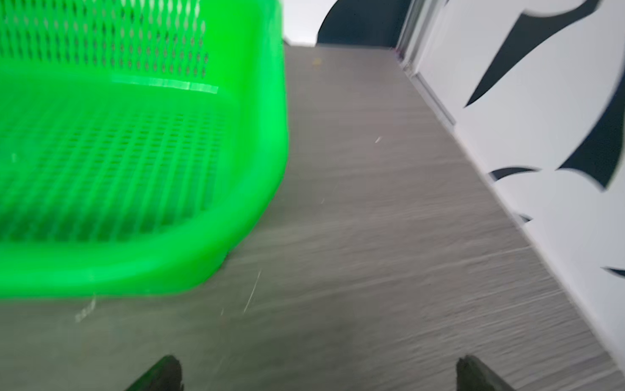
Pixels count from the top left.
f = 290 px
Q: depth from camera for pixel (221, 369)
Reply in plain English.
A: I'd estimate 15.5 cm.
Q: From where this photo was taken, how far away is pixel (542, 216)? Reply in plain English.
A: About 29.9 cm.
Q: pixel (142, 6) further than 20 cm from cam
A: yep
